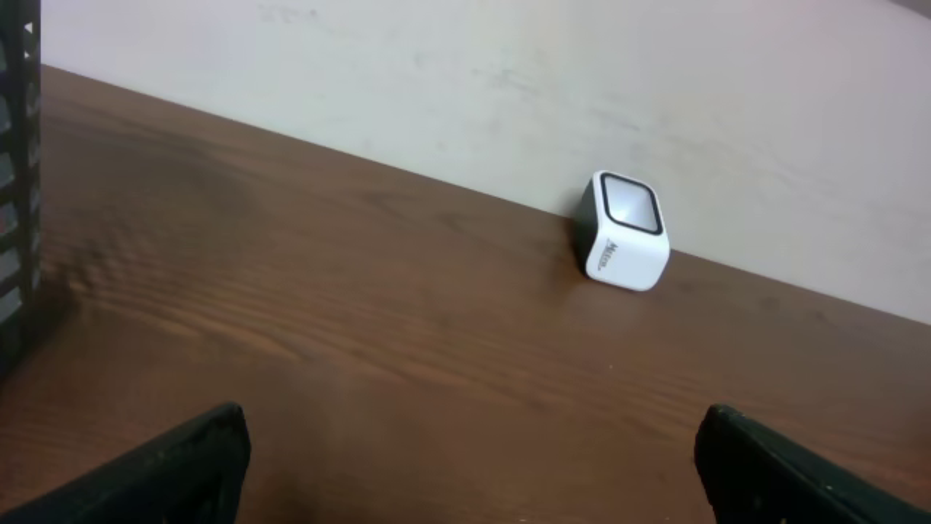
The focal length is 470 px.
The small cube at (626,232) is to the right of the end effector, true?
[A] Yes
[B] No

A

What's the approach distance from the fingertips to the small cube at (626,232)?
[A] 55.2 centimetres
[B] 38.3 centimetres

B

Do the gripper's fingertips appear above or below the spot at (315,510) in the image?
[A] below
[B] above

B

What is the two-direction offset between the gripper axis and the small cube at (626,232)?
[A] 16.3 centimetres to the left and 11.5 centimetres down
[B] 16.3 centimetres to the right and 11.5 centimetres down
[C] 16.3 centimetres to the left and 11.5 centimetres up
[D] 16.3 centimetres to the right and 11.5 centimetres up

B

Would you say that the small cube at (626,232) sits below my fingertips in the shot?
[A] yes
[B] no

B

